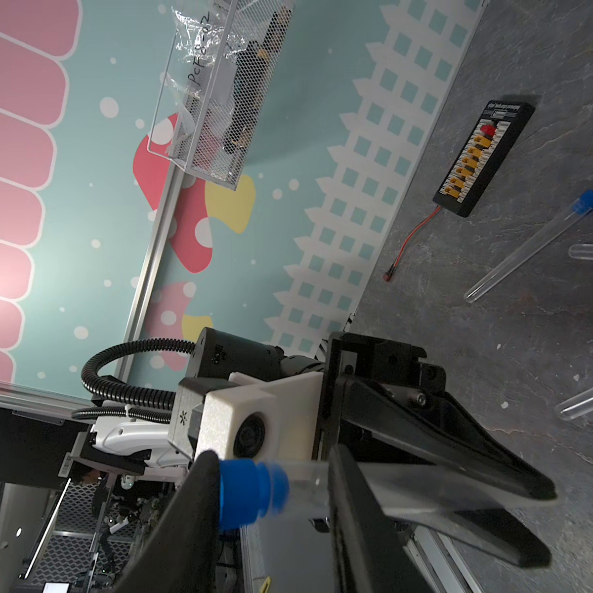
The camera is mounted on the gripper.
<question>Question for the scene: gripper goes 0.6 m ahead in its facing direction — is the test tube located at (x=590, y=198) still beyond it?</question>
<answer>Nope</answer>
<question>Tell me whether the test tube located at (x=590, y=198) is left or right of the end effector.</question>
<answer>Right</answer>
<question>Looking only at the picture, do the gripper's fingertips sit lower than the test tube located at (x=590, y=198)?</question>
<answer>Yep</answer>
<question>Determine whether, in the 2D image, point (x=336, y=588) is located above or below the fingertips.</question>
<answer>Below</answer>
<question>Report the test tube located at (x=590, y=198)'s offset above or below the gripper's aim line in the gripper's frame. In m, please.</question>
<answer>Up: 0.017 m</answer>
